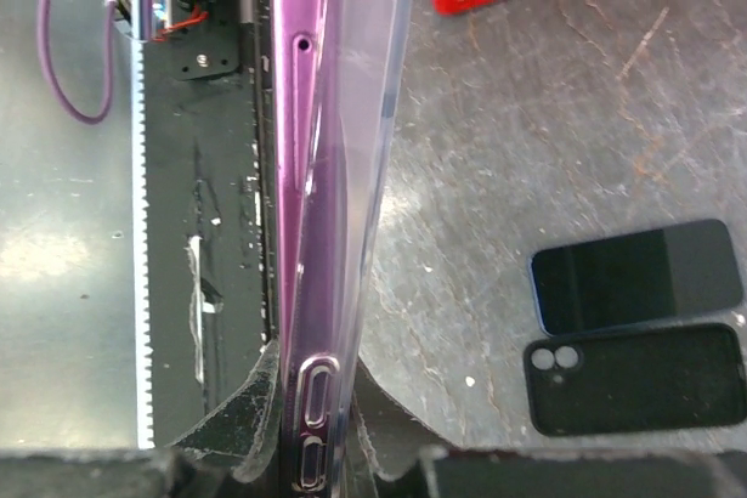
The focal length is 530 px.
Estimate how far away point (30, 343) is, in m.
0.519
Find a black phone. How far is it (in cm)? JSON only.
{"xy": [657, 273], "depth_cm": 40.1}
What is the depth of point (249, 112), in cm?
49.2
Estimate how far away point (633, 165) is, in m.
0.416
